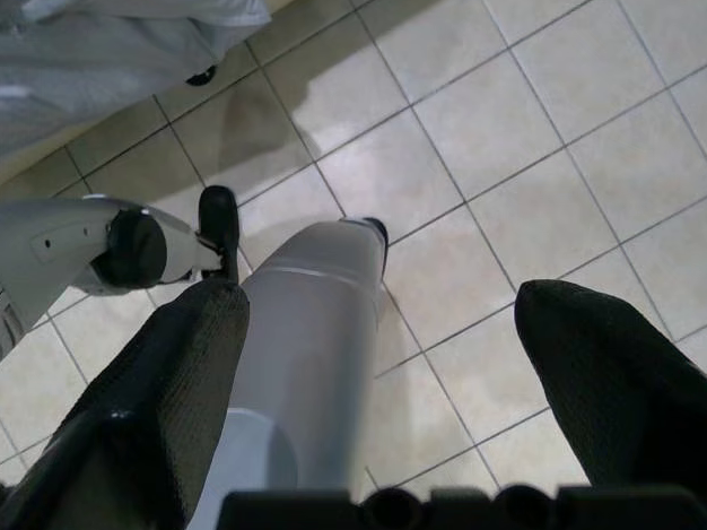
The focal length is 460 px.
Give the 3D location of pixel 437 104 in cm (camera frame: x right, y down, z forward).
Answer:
(12.8, -24.4, 69.3)

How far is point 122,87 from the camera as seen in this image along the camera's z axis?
490 mm

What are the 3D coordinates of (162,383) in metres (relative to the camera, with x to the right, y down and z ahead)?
(-0.026, 0.016, 0.063)

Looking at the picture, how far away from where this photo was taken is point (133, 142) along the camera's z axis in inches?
28.26

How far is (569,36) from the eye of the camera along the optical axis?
0.675m

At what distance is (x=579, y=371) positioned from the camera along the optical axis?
78 mm

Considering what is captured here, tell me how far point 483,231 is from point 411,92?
239mm

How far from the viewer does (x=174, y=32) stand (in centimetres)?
46.6

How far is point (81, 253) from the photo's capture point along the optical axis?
0.357m

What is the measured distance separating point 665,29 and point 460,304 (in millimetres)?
504

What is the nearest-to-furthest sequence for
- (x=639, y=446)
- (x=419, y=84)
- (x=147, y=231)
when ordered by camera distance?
(x=639, y=446) → (x=147, y=231) → (x=419, y=84)

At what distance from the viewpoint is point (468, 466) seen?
74.4 cm

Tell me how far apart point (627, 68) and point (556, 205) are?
0.736ft

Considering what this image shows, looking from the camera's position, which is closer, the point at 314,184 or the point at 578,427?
the point at 578,427

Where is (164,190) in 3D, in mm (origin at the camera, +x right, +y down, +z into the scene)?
(-300, -118, 725)

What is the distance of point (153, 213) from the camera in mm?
449

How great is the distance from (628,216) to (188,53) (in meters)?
0.652

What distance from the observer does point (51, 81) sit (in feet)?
1.445

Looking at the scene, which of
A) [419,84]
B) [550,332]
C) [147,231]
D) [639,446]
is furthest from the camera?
[419,84]

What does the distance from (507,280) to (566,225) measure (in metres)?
0.122

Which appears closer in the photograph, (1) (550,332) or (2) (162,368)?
(2) (162,368)

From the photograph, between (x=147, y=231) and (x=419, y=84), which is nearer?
(x=147, y=231)

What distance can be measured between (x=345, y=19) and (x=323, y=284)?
1.956 feet
